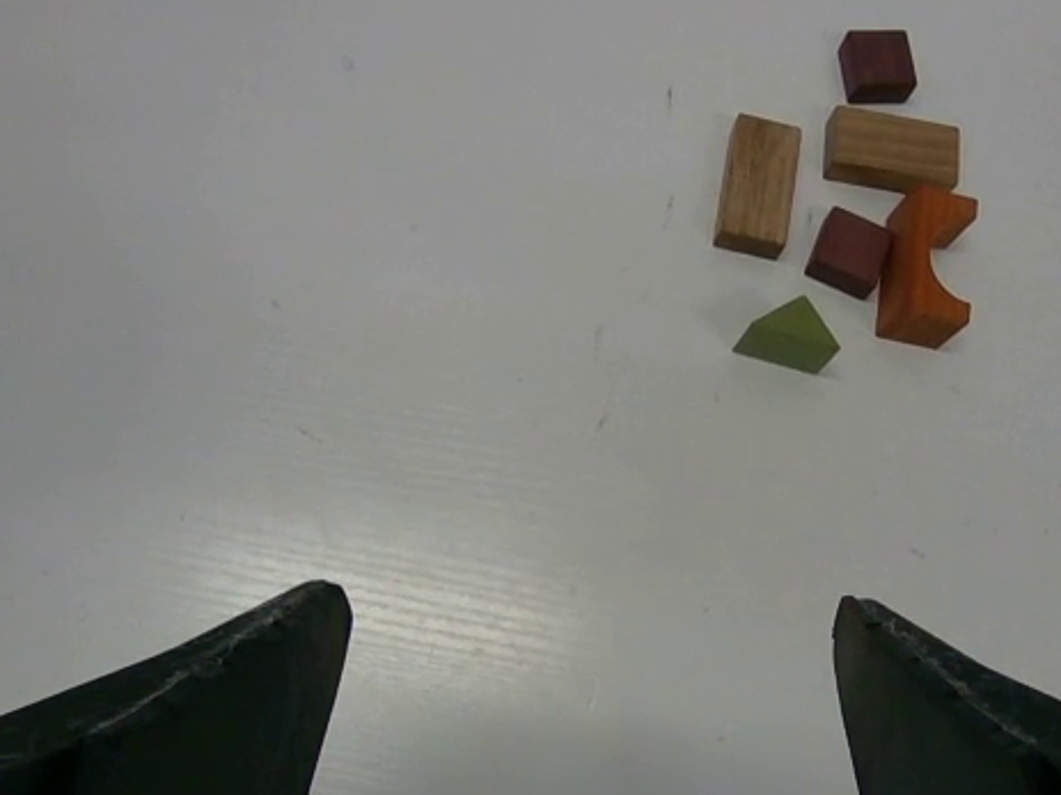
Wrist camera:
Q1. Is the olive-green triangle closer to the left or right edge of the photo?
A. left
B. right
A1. B

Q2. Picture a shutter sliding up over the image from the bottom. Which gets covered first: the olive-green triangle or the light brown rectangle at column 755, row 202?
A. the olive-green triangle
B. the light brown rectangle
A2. A

